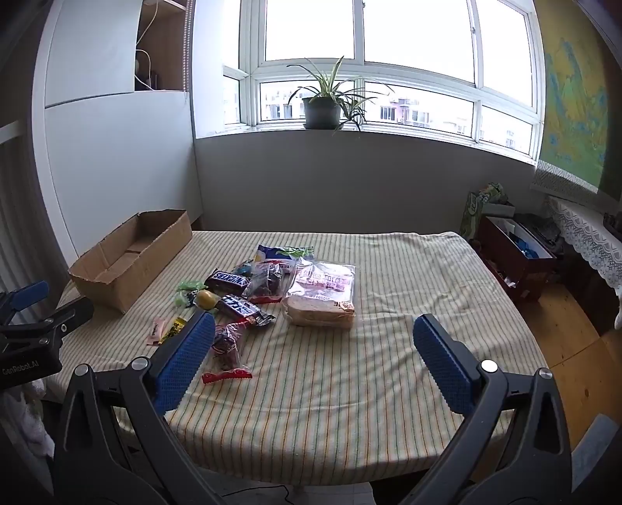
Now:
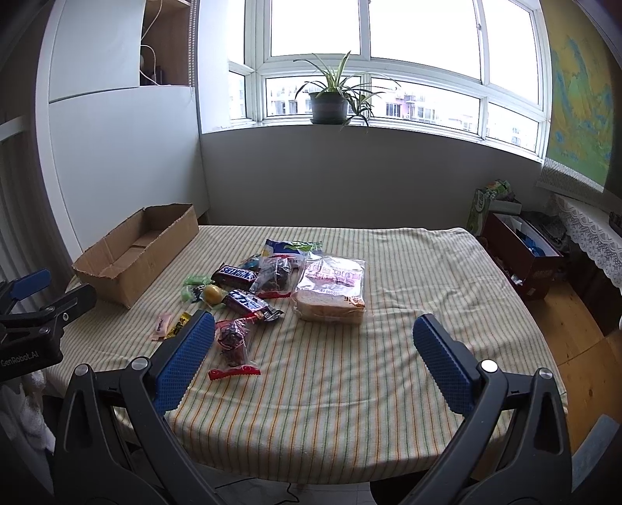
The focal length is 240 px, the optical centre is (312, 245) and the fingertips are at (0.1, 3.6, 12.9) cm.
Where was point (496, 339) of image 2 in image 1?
[486, 342]
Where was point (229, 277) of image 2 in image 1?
[222, 283]
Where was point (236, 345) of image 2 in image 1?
[228, 349]
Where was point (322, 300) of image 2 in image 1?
[312, 305]
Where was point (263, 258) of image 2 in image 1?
[255, 263]
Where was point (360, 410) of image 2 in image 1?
[350, 412]
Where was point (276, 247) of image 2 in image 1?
[268, 253]
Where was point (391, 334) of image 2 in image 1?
[381, 339]
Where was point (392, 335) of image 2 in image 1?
[381, 339]
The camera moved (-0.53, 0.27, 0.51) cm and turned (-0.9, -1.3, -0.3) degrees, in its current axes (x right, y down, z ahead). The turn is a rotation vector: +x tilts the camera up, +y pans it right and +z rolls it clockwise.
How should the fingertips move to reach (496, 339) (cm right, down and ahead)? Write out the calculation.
Match in image 1: (486, 342)
Lens distortion: too large to triangulate
Depth ≈ 21.6 cm
Right of the camera ≈ 22.9 cm
Down from the camera ≈ 11.8 cm
Offset = (right, down, depth) - fingertips = (22.9, 11.8, 21.6) - (0.1, 3.6, 12.9) = (22.8, 8.2, 8.7) cm
If I closed now, would that point be between the fingertips? no
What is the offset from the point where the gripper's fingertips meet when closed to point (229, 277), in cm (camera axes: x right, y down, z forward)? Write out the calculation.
Match in image 1: (222, 283)
Lens distortion: small
With the camera's turn undone = (222, 283) rotated by (0.9, 1.3, 0.3) degrees = (228, 278)
Disparity in x = 228 - 229 = -1 px, too small to triangulate
Depth ≈ 33.0 cm
Right of the camera ≈ -12.0 cm
Down from the camera ≈ 4.7 cm
Offset = (right, down, depth) - fingertips = (-12.0, 4.7, 33.0) - (0.1, 3.6, 12.9) = (-12.1, 1.1, 20.1) cm
If I closed now, would that point be between the fingertips? no
